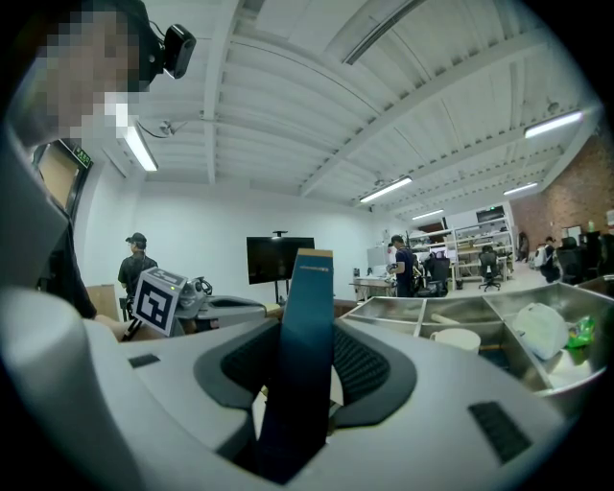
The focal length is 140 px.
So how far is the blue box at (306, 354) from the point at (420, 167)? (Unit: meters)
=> Roughly 3.71 meters
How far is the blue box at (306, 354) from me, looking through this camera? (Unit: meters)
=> Roughly 0.09 meters
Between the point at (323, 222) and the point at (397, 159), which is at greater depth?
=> The point at (323, 222)
